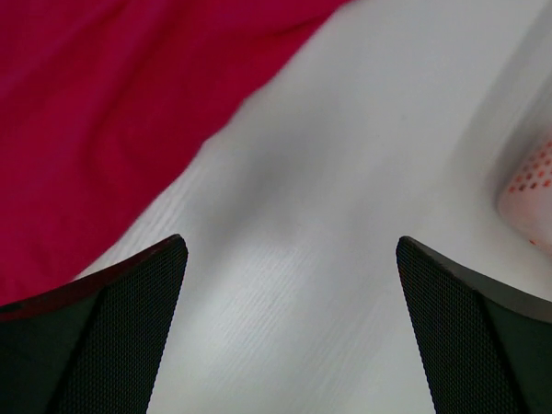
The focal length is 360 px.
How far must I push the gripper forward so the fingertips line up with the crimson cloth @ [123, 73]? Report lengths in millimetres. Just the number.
136
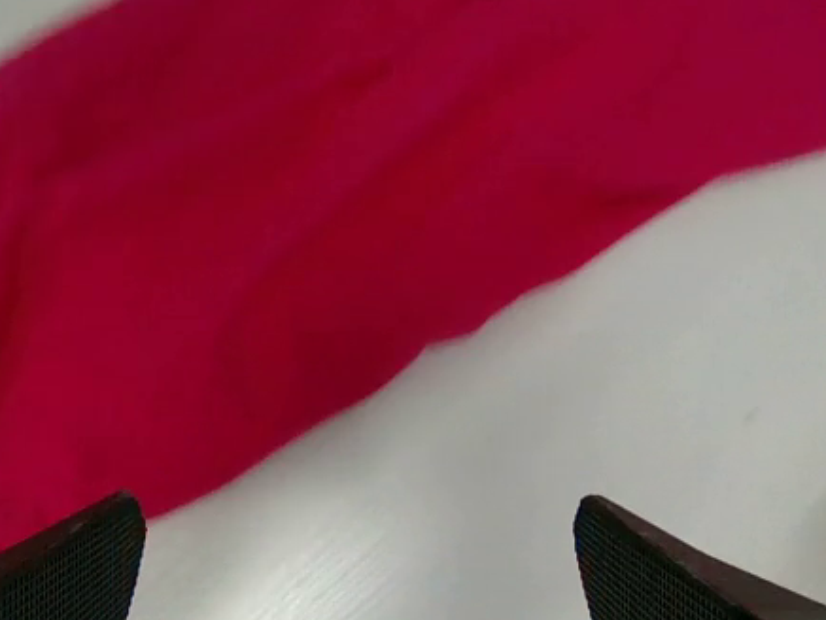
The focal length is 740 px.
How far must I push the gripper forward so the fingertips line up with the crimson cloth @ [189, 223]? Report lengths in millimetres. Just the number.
135
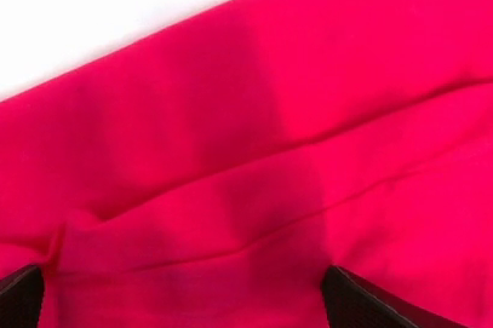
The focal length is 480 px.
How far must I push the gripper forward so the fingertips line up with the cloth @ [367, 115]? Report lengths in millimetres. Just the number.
25
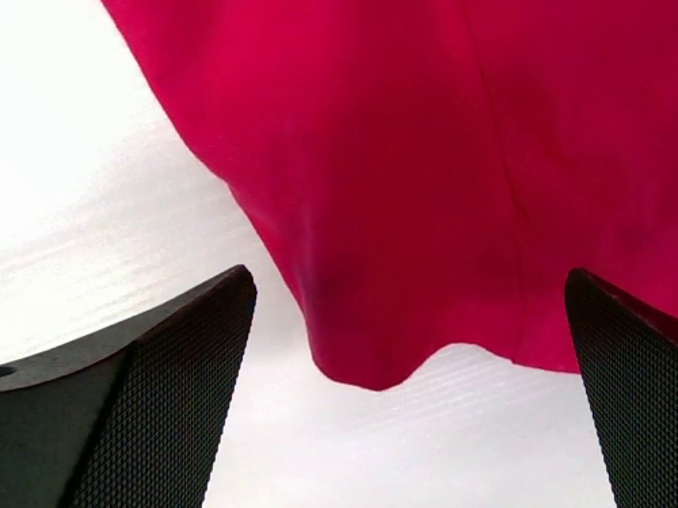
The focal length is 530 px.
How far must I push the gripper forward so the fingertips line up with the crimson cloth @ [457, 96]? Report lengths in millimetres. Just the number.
37
